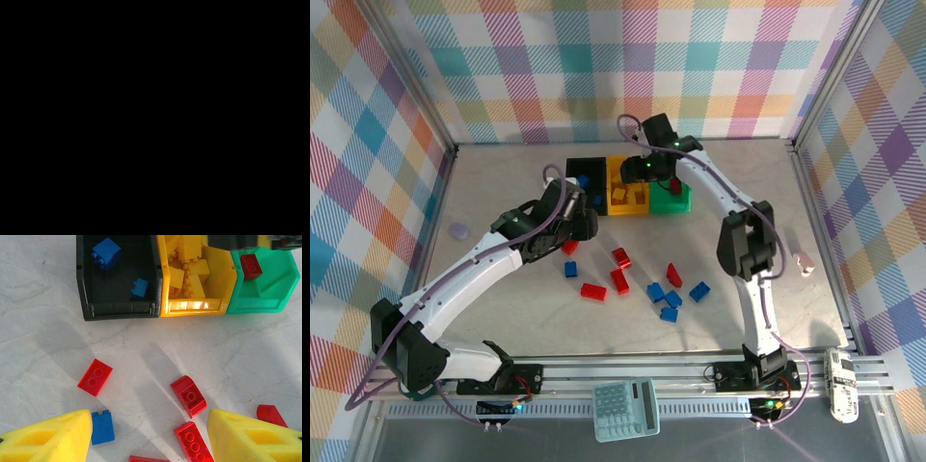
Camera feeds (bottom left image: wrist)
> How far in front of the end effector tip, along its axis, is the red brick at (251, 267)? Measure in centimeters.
34.4 centimeters
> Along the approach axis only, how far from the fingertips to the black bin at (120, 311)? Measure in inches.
8.7 inches
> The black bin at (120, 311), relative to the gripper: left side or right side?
left
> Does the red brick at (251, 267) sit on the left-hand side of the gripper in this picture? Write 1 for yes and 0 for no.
0
